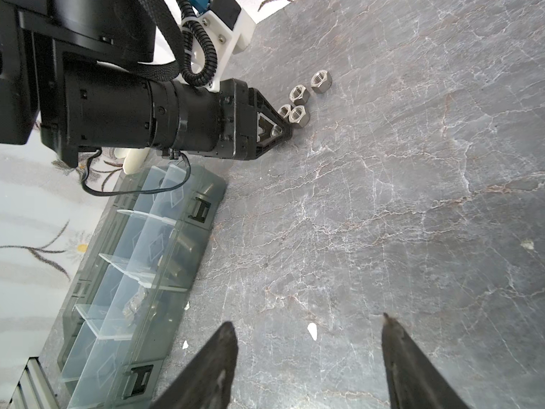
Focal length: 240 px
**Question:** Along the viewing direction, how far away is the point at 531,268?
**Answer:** ~5.0 inches

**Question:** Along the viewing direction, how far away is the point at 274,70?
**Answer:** ~15.3 inches

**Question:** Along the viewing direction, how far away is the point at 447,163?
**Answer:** ~6.9 inches

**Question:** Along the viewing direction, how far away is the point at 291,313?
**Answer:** ~9.0 inches

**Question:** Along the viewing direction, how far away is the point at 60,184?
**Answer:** ~27.0 inches

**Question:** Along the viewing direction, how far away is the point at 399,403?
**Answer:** ~2.3 inches

